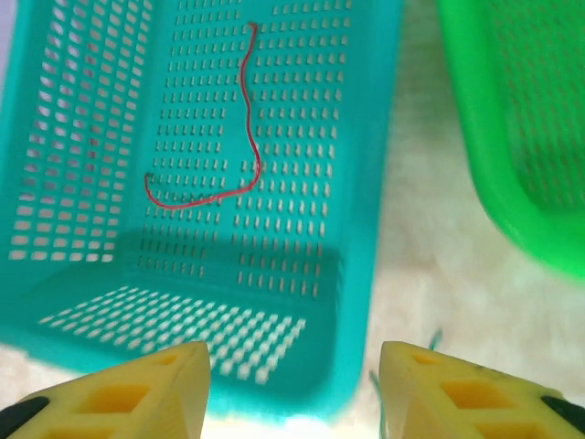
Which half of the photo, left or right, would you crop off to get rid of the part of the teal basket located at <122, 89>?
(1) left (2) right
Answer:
1
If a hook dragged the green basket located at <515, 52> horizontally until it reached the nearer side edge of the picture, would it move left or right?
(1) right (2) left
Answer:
1
